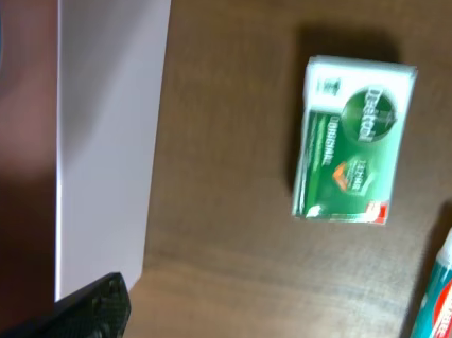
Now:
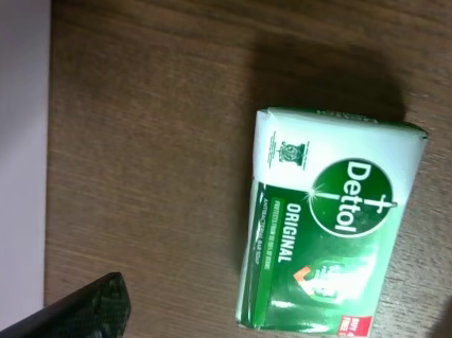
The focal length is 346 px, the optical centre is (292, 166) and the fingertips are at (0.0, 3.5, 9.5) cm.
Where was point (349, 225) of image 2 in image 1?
[368, 135]
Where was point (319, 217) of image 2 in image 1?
[349, 131]
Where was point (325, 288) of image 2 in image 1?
[353, 183]
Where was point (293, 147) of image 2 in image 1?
[331, 83]
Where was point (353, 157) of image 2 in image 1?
[369, 87]
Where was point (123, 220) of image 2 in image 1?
[208, 156]
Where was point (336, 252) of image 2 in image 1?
[361, 155]
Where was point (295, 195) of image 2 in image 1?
[333, 116]
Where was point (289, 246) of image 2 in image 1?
[329, 152]
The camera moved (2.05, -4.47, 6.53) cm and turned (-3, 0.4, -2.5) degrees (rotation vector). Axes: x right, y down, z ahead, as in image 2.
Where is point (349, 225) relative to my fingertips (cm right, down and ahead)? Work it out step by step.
In image 1: (368, 135)
Lens distortion: small
Corrected for the turn = (368, 135) rotated by (3, -0.4, 2.5) degrees = (368, 120)
Disparity in y = 120 - 225 = -105 px
Pixels from centre = 120 - 166 = -46 px
Depth = (focal length × move down - pixels from centre × move ahead) / disparity = (346 × (-4.47) - (-46) × 6.53) / (-105) = (-1546.62 - (-300.38)) / (-105) = -1246.24 / (-105) = 11.9 cm
Right of the camera = (x - centre x) × depth / focal length = (349 - 292) × 11.9 / 346 = 2.0 cm
Down from the camera = (y - centre y) × depth / focal length = (225 - 166) × 11.9 / 346 = 2.0 cm
From the fingertips = (right, down, depth) - fingertips = (2.0, 2.0, 11.9) - (0.0, 3.5, 9.5) = (2.0, -1.5, 2.4) cm
Between the fingers? no
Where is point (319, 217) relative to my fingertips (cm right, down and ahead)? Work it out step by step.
In image 1: (349, 131)
Lens distortion: small
Corrected for the turn = (349, 131) rotated by (3, -0.4, 2.5) degrees = (349, 115)
Disparity in y = 115 - 217 = -102 px
Pixels from centre = 115 - 166 = -51 px
Depth = (focal length × move down - pixels from centre × move ahead) / disparity = (346 × (-4.47) - (-51) × 6.53) / (-102) = (-1546.62 - (-333.03)) / (-102) = -1213.59 / (-102) = 11.9 cm
Right of the camera = (x - centre x) × depth / focal length = (319 - 292) × 11.9 / 346 = 0.9 cm
Down from the camera = (y - centre y) × depth / focal length = (217 - 166) × 11.9 / 346 = 1.8 cm
From the fingertips = (right, down, depth) - fingertips = (0.9, 1.8, 11.9) - (0.0, 3.5, 9.5) = (0.9, -1.7, 2.4) cm
Between the fingers? no
